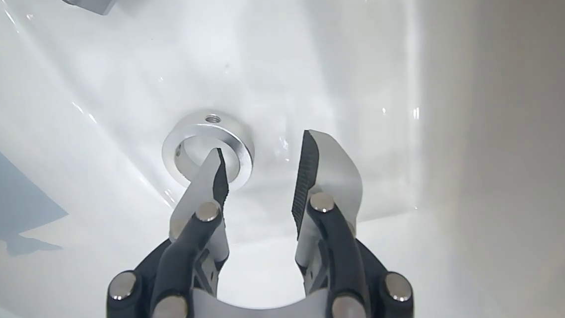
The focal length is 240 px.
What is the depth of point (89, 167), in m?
0.161
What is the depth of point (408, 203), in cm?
17.4
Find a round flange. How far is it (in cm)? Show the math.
Pixel: (213, 125)
Edges: (163, 145), (253, 152)
Apparent span = √((253 − 163)² + (152 − 145)²) = 90 px
True span ≈ 5.6 cm
Depth = focal length × true span ÷ apparent span = 240 × 5.6 ÷ 90 = 14.9 cm
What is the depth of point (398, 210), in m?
0.179
